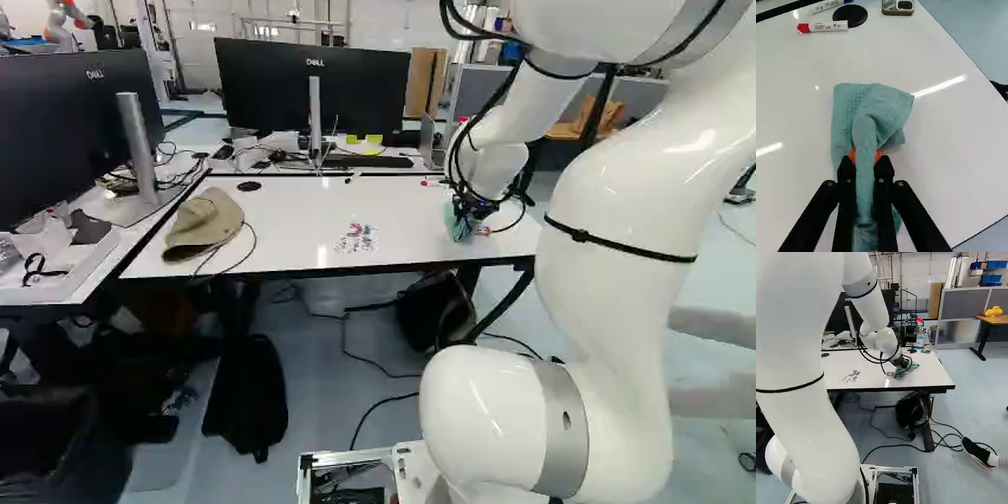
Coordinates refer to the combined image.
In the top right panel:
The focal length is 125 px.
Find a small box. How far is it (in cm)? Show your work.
Pixel: (897, 5)
Edges: (881, 7), (914, 7)
Size in the image = 914 − 881 = 33 px
Physical size ≈ 8.0 cm
Distance = focal length × physical size / size in the image = 125 × 8.0 / 33 = 30.3 cm
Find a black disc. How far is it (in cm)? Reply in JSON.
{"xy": [854, 15], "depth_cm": 31.1}
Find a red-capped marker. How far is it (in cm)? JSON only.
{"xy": [823, 27], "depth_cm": 29.2}
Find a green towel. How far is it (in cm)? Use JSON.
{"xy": [877, 108], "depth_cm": 14.9}
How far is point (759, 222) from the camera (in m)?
0.185
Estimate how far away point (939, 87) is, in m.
0.247
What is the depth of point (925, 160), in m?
0.206
